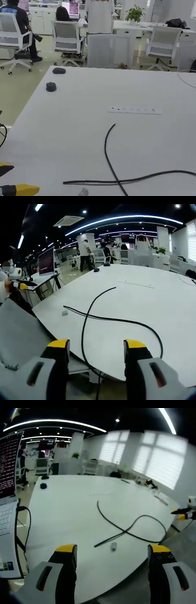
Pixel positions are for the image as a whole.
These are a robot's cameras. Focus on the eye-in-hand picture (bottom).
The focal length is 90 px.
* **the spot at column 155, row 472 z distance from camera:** 204.1 centimetres
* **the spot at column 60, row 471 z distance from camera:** 122.7 centimetres
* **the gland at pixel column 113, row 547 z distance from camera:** 32.1 centimetres
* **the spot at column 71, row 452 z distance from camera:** 460.3 centimetres
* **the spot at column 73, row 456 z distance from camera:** 312.6 centimetres
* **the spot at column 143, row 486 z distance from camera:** 159.8 centimetres
